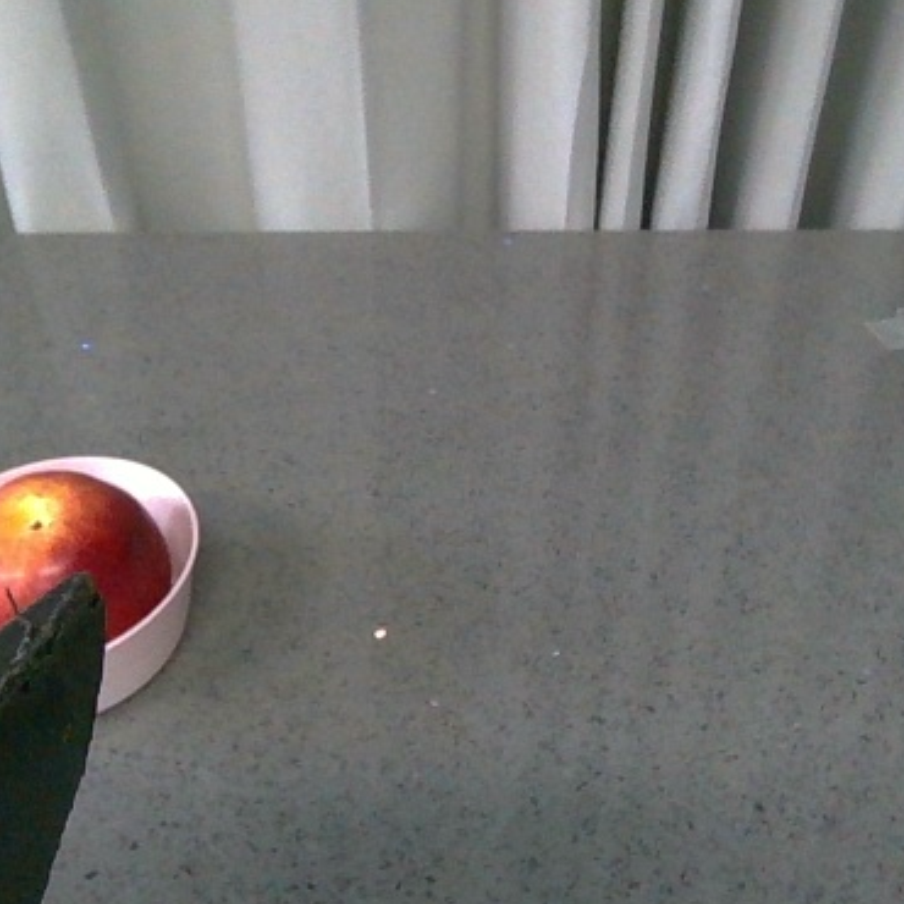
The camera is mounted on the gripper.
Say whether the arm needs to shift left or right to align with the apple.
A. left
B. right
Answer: A
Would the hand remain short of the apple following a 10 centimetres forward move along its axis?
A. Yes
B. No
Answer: A
